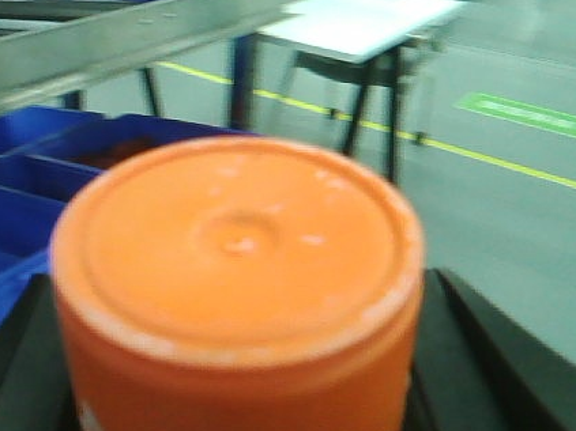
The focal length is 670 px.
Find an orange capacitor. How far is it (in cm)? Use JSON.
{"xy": [238, 292], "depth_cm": 7.7}
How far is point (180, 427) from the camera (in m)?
0.074
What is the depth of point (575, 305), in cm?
293.7
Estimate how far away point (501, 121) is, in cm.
479.5
